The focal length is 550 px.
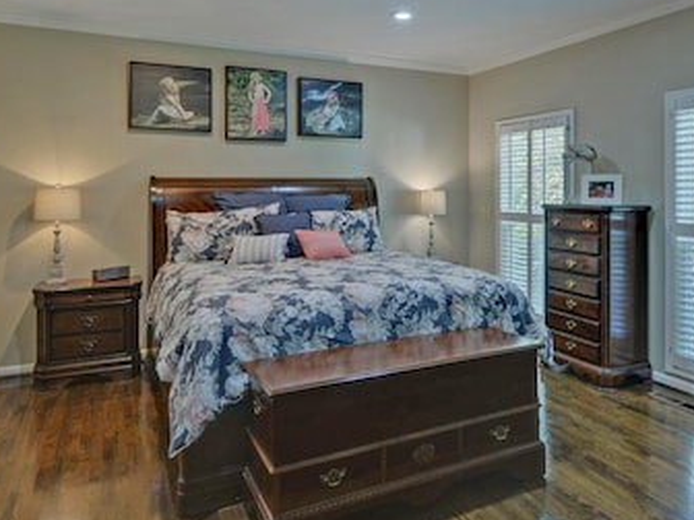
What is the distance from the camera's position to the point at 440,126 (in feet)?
18.9

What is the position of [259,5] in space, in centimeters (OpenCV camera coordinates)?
(-61, -181, 379)

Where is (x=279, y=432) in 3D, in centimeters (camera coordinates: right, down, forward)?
(-26, 67, 226)

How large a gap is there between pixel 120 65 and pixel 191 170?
3.27ft

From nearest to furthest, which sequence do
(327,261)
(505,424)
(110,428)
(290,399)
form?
1. (290,399)
2. (505,424)
3. (110,428)
4. (327,261)

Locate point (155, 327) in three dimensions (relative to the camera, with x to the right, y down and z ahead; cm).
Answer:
(-139, 47, 417)

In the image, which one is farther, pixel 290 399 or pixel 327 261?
pixel 327 261

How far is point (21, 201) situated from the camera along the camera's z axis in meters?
4.30

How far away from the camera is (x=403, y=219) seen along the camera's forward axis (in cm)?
566

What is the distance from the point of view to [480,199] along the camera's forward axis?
5822 millimetres

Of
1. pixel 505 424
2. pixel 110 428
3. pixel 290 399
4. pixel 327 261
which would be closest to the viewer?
pixel 290 399

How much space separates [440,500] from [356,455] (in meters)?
0.55

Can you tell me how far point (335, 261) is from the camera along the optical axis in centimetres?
410

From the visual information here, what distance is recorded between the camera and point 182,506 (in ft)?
8.43

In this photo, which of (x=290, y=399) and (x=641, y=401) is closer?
(x=290, y=399)

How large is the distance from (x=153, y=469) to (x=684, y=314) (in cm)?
348

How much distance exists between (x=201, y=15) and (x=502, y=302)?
2.99 metres

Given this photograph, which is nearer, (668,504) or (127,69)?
(668,504)

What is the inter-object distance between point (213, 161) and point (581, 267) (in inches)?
124

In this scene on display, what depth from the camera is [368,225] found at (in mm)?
4772

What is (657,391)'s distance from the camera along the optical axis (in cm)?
389

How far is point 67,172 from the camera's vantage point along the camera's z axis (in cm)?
440

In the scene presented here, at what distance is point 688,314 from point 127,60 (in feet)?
15.2
